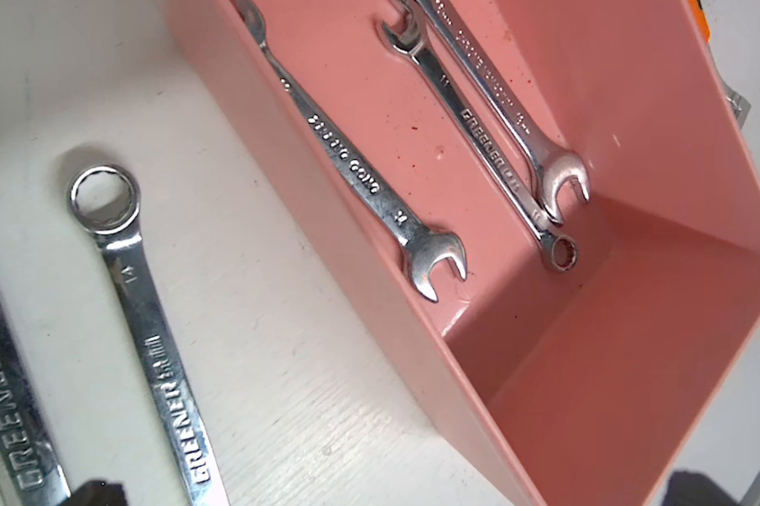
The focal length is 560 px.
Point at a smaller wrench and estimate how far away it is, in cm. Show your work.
Pixel: (557, 248)
Opposite edges: (401, 23), (566, 270)
Apparent size = sqrt((566 - 401)^2 + (270 - 23)^2) = 297 px
Actual size ≈ 14.3 cm
Distance = focal length * actual size / apparent size = 560 * 14.3 / 297 = 27.0 cm
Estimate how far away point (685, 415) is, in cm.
21.0
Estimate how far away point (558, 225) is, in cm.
28.7
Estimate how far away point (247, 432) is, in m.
0.212
